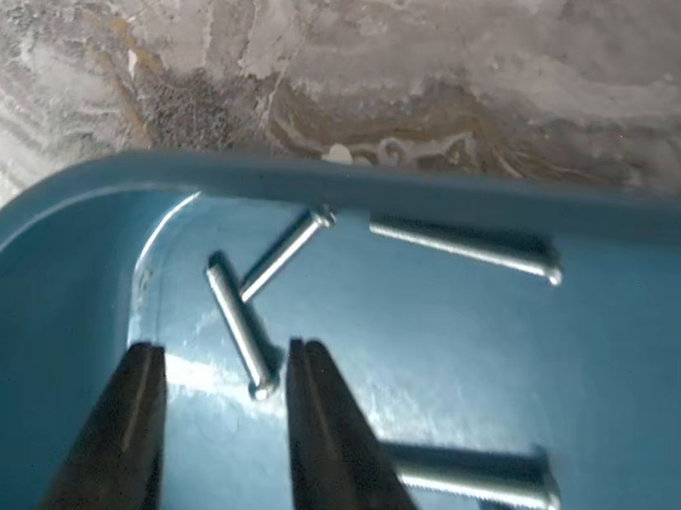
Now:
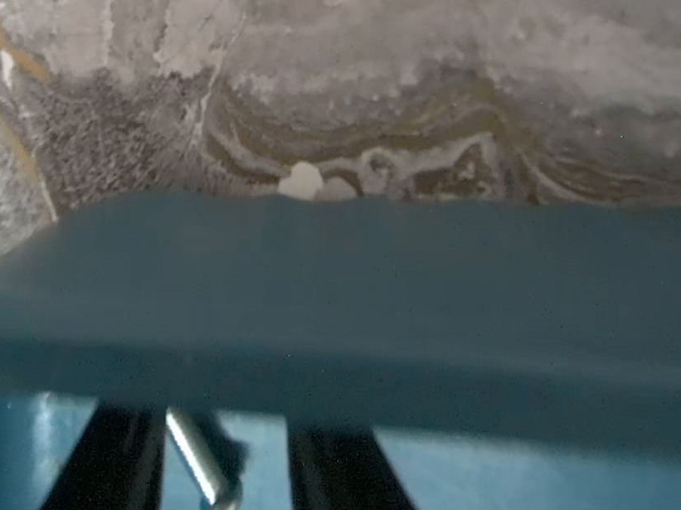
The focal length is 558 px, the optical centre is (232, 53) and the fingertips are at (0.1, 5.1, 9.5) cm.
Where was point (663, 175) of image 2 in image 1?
[591, 170]
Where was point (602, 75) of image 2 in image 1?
[550, 97]
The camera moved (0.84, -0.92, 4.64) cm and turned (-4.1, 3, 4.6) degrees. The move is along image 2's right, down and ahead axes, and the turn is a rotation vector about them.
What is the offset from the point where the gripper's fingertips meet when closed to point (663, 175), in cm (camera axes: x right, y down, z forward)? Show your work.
In image 1: (591, 170)
Lens distortion: small
Corrected for the turn = (591, 170) rotated by (4.1, -3, -4.6) degrees = (554, 99)
Shift in x = 554 - 663 = -109 px
Pixels from centre = 554 - 232 = 322 px
Depth = (focal length × move right - pixels from centre × move ahead) / shift = (558 × 0.84 - 322 × 4.64) / (-109) = (468.72 - 1494.08) / (-109) = -1025.36 / (-109) = 9.4 cm
Right of the camera ≈ 7.3 cm
Down from the camera ≈ 1.9 cm
From the fingertips = (right, down, depth) - fingertips = (7.3, 1.9, 9.4) - (0.1, 5.1, 9.5) = (7.2, -3.2, -0.1) cm
Is that point where the fingertips would close? no
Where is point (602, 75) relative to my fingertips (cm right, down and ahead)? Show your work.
In image 1: (550, 97)
Lens distortion: small
Corrected for the turn = (550, 97) rotated by (4.1, -3, -4.6) degrees = (513, 33)
Shift in x = 513 - 602 = -89 px
Pixels from centre = 513 - 232 = 281 px
Depth = (focal length × move right - pixels from centre × move ahead) / shift = (558 × 0.84 - 281 × 4.64) / (-89) = (468.72 - 1303.84) / (-89) = -835.12 / (-89) = 9.4 cm
Right of the camera = (x - centre x) × depth / focal length = (602 - 232) × 9.4 / 558 = 6.2 cm
Down from the camera = (y - centre y) × depth / focal length = (75 - 53) × 9.4 / 558 = 0.4 cm
From the fingertips = (right, down, depth) - fingertips = (6.2, 0.4, 9.4) - (0.1, 5.1, 9.5) = (6.1, -4.7, -0.1) cm
Is that point where the fingertips would close? no
